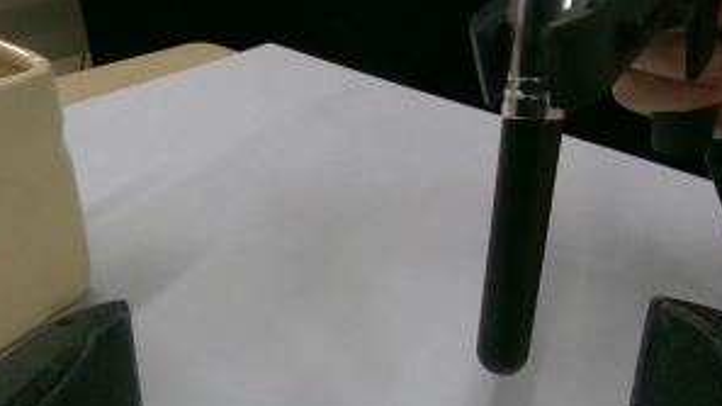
Along its longest axis, the glossy black handle at column 531, row 137 measures 7 centimetres.
The glossy black handle at column 531, row 137 is at a depth of 14 centimetres.
